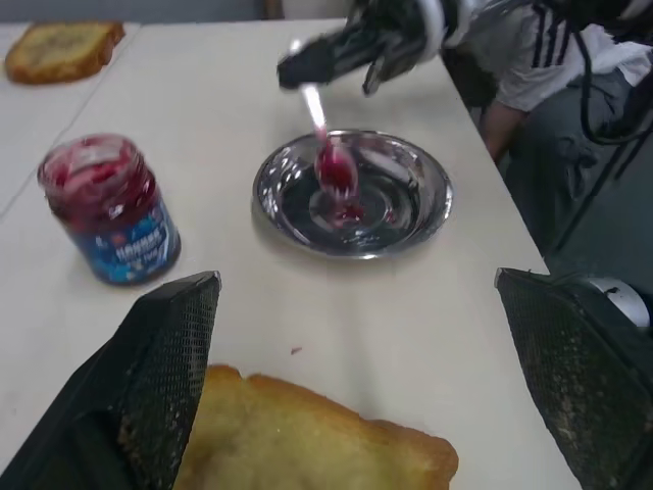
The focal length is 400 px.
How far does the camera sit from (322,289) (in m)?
0.259

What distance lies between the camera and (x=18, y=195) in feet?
1.059

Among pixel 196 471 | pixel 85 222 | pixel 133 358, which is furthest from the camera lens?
pixel 85 222

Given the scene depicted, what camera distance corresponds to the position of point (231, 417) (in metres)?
0.188

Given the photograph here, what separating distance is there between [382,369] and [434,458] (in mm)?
57

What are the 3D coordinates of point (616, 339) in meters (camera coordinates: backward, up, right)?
(-0.063, -0.014, 0.045)

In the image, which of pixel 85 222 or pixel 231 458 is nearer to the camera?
pixel 231 458

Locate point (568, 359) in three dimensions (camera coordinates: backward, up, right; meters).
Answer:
(-0.072, -0.020, 0.043)

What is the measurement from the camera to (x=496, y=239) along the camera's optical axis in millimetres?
286

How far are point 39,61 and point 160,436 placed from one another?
56.4cm

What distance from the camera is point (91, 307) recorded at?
0.822ft

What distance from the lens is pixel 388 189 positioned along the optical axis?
0.312 metres

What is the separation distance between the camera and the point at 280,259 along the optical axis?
27.5 cm

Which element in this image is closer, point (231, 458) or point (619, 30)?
point (231, 458)

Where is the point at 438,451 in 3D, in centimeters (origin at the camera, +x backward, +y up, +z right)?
(-17.5, -8.8, 4.8)

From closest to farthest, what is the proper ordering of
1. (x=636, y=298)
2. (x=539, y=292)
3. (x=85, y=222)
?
(x=539, y=292) → (x=85, y=222) → (x=636, y=298)

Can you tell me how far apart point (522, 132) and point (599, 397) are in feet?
3.239

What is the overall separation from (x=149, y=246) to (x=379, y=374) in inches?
6.02

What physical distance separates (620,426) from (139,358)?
7.4cm

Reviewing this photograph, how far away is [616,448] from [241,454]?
153 millimetres

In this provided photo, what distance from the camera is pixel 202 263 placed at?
0.896 feet

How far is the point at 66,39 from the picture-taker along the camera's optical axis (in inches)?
20.08

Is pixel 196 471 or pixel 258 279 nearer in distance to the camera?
pixel 196 471
